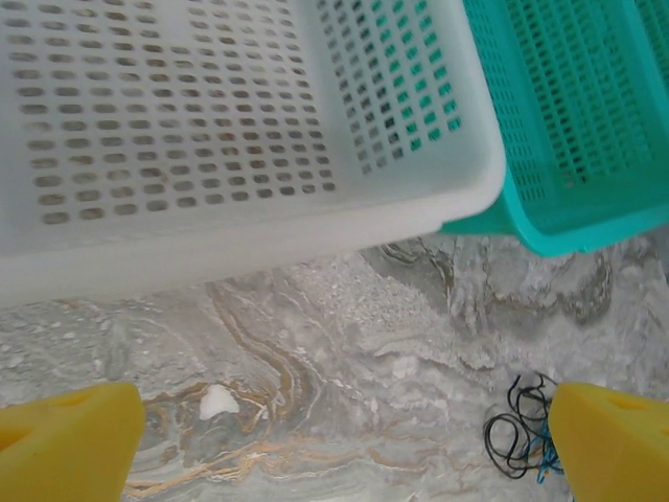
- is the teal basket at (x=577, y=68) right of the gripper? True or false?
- true
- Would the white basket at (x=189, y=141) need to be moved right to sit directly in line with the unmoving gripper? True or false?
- true
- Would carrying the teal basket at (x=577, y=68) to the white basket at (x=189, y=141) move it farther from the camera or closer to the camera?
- closer
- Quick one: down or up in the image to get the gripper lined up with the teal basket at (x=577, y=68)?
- up
